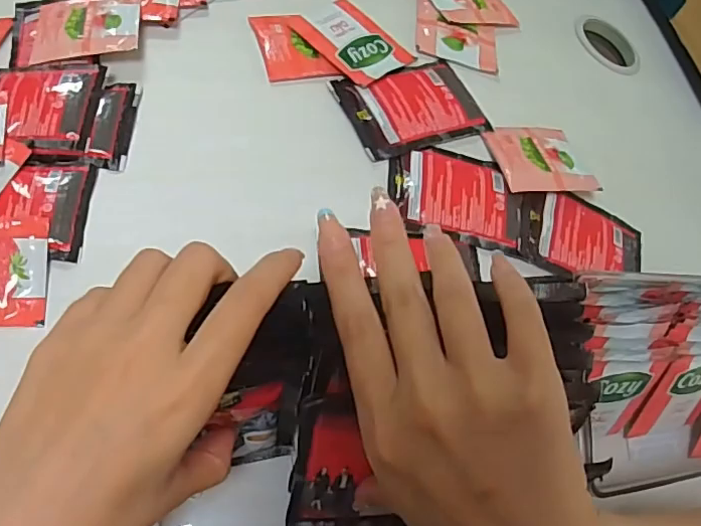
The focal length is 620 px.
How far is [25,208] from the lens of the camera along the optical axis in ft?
1.04

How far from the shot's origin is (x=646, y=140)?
1.517 ft

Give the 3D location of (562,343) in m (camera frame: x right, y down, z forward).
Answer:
(0.096, 0.032, 0.266)

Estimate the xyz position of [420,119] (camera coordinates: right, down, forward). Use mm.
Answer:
(49, -96, 403)

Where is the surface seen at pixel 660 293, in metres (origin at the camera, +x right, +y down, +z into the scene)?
(0.176, 0.009, 0.316)

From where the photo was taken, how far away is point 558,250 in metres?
0.39

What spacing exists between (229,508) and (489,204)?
24.1 cm

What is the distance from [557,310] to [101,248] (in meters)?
0.24

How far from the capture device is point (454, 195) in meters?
0.39

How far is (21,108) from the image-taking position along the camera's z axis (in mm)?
339

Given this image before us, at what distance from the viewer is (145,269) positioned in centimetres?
21.1

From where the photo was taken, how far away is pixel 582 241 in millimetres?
395

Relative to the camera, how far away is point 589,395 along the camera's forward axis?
0.856ft

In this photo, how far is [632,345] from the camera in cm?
30.0
